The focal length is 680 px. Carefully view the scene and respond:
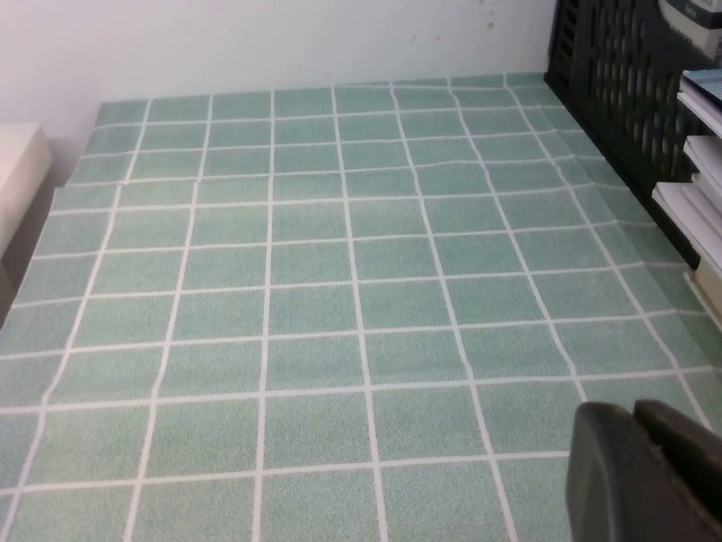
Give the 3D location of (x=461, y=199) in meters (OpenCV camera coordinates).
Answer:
(0.067, -0.050, 0.422)

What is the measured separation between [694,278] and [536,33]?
26.3 centimetres

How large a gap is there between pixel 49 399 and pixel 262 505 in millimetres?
111

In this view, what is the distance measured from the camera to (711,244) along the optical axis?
30.8 cm

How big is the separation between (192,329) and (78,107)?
282 millimetres

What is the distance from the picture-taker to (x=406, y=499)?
0.26 meters

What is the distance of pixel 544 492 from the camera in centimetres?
26.8

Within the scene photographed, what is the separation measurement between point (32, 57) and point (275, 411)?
14.34 inches

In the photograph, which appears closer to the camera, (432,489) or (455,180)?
(432,489)

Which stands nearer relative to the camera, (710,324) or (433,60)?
(710,324)

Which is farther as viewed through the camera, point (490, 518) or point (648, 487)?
point (490, 518)

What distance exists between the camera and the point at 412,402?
30.0cm

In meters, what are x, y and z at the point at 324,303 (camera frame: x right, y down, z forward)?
(-0.015, 0.012, 0.348)

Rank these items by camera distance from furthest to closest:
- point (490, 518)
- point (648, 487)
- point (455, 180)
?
point (455, 180) > point (490, 518) > point (648, 487)

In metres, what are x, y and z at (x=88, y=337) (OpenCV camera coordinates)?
(-0.127, 0.028, 0.331)

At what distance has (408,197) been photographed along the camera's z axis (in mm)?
423

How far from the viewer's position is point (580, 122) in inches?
19.44

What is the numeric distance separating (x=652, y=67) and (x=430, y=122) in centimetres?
15.1

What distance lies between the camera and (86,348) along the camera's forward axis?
1.066 feet

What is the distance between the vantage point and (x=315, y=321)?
338mm

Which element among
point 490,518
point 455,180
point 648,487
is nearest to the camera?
point 648,487

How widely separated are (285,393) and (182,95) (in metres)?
0.31

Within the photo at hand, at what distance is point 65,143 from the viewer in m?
0.54
